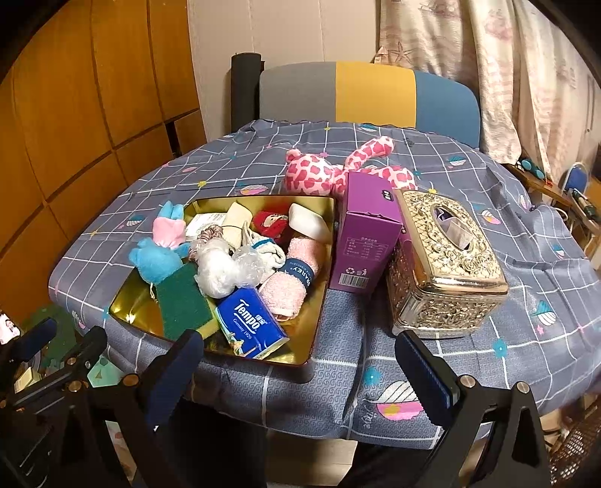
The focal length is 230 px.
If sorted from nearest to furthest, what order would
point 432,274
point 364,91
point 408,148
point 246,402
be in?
point 432,274 → point 246,402 → point 408,148 → point 364,91

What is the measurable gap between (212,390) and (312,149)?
0.691 metres

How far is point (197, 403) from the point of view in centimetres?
23.4

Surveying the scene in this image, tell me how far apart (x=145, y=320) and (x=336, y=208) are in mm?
340

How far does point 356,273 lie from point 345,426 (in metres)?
0.175

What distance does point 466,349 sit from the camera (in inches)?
8.27

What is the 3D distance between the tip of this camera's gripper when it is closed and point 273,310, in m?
0.114

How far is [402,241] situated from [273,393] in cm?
20.5

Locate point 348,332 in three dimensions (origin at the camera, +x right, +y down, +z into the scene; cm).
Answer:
(5.7, 7.9, 25.1)

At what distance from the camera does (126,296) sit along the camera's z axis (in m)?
0.265

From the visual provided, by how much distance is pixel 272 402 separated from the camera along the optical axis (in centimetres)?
20.9

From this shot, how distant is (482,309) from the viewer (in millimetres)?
176

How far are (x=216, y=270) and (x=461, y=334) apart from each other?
0.291 m

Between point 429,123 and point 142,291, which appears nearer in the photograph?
point 142,291

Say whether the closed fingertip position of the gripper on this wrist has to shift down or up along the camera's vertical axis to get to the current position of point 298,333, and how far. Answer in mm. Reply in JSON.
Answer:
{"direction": "down", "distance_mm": 43}

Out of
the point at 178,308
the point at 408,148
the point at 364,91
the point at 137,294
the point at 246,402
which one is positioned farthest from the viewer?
the point at 364,91

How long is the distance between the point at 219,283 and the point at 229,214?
180 mm

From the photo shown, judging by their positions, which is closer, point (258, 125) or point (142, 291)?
point (142, 291)

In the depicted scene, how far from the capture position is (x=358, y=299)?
0.279 metres

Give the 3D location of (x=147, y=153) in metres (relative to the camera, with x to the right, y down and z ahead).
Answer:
(-0.732, -0.529, 0.854)

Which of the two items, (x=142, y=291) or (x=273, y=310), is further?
(x=142, y=291)

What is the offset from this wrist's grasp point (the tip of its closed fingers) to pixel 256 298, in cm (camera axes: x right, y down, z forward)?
(-4.4, 0.0, 10.5)

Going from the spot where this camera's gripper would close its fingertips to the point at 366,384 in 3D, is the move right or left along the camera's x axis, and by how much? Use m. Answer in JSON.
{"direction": "right", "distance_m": 0.066}

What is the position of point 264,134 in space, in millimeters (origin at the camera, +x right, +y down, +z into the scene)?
(-140, -526, 841)

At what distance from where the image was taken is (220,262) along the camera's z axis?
0.791ft

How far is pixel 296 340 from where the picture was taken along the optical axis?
0.806ft

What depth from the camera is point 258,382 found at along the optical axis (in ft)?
0.711
